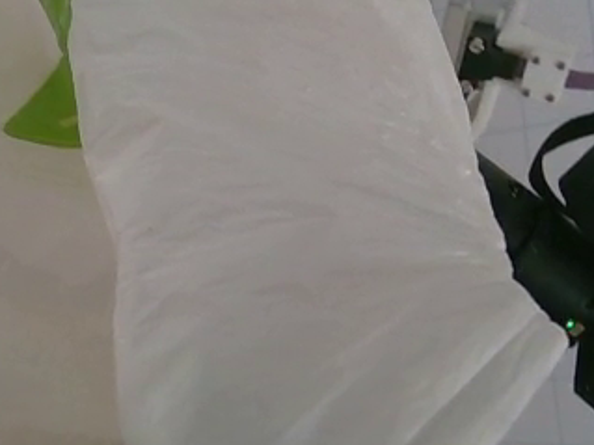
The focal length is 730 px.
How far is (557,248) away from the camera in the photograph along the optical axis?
0.336m

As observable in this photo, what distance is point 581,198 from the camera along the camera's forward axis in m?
0.315

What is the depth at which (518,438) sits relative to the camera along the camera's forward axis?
83.1 centimetres

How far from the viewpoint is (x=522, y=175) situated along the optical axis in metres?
0.852
